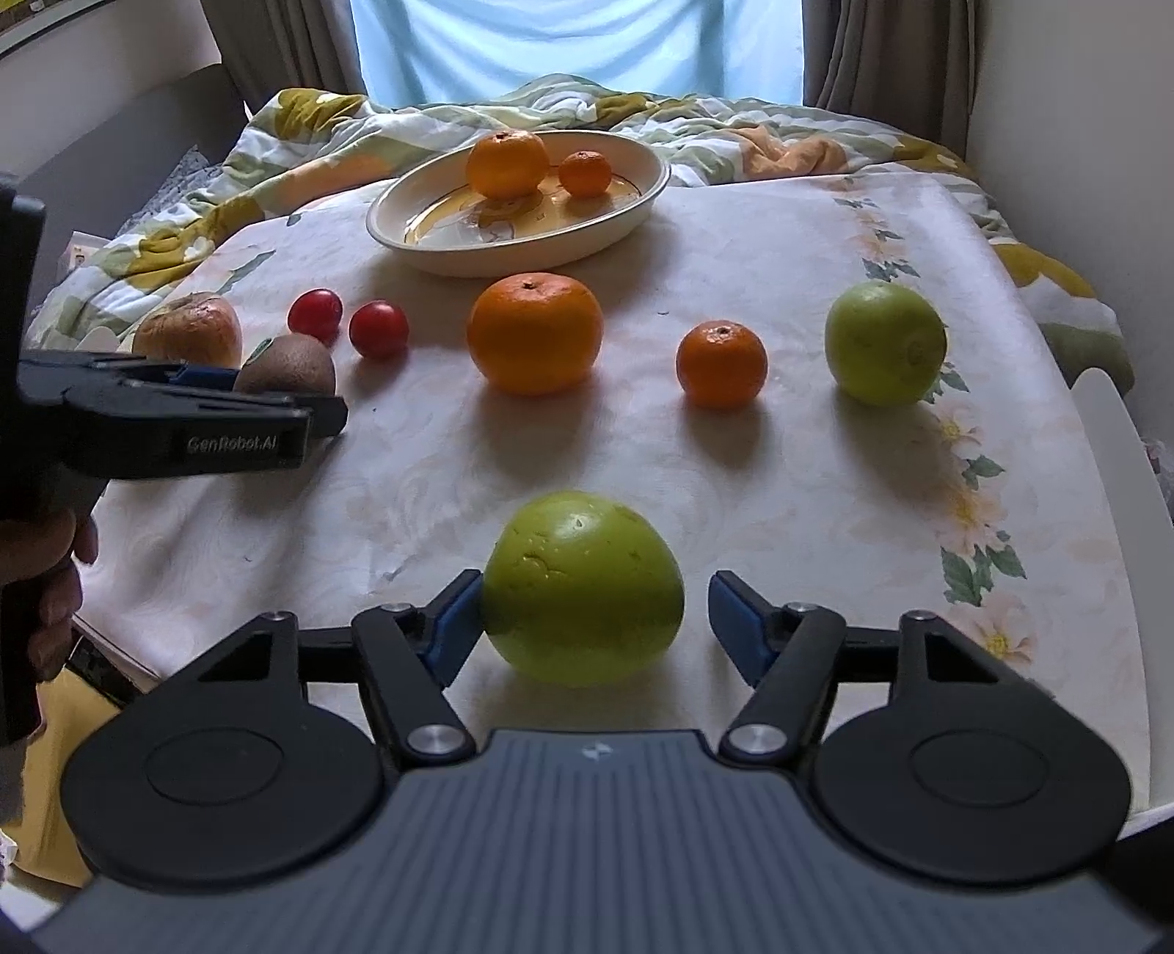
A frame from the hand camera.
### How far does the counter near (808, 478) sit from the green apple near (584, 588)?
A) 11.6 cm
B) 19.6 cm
A

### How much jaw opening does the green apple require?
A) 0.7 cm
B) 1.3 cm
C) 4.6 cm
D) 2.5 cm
C

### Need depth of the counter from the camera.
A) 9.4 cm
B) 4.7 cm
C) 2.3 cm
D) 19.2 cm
D

